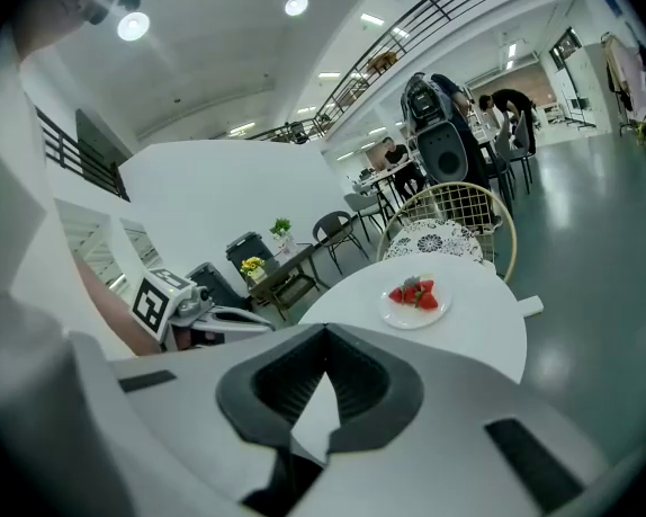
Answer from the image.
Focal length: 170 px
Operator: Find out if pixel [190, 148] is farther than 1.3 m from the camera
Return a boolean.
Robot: True
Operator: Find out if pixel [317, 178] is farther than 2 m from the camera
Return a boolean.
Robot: True
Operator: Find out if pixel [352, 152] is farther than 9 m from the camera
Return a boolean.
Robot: False
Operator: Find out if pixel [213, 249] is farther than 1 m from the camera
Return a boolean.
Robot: True
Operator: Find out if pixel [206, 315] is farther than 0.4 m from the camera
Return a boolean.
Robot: False
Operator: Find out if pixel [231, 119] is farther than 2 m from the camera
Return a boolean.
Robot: True
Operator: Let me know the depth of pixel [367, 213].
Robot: 2.24 m.
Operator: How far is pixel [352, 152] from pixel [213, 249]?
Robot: 4.29 m.
